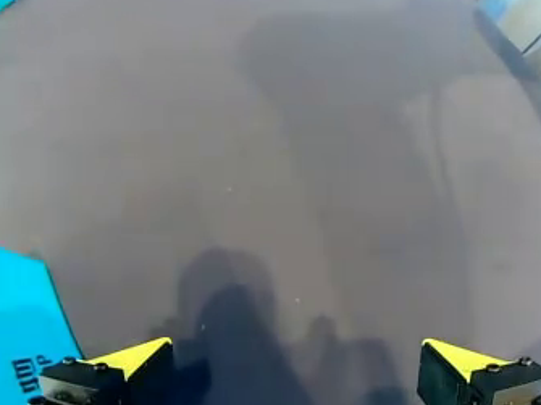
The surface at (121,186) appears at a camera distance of 26.3 centimeters.
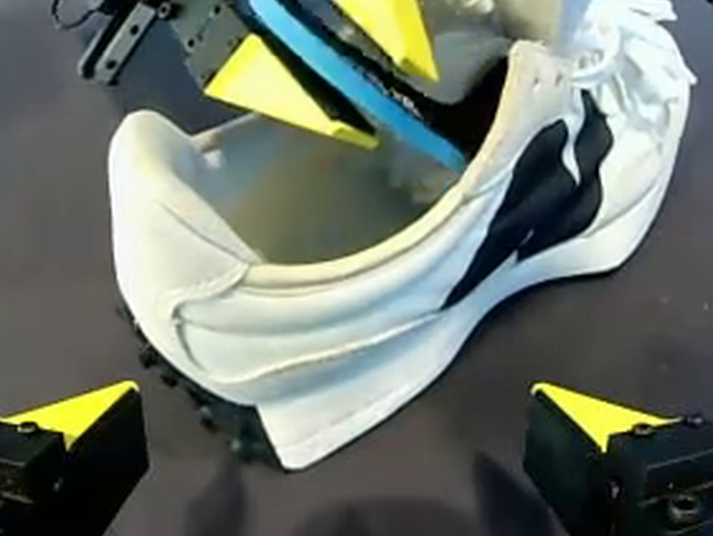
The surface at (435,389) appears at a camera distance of 20.0 centimeters.
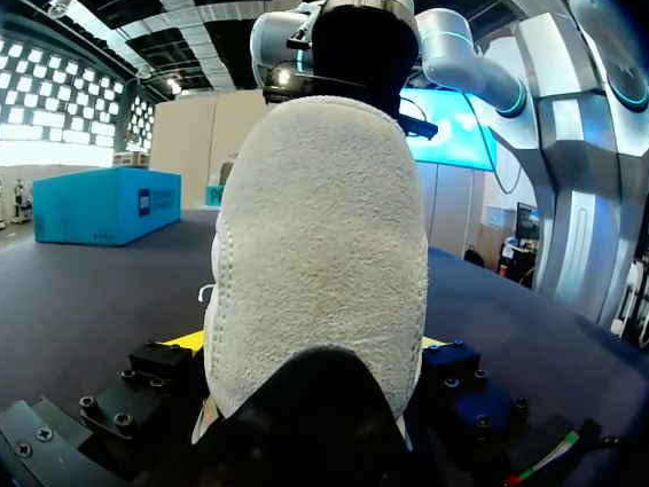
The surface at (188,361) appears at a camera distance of 6.4 centimeters.
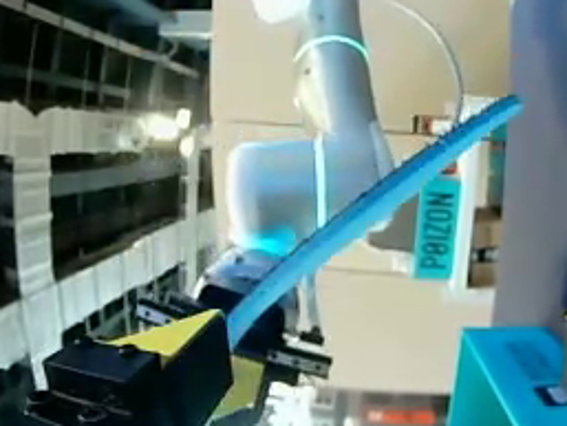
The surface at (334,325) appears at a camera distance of 266.2 centimeters.
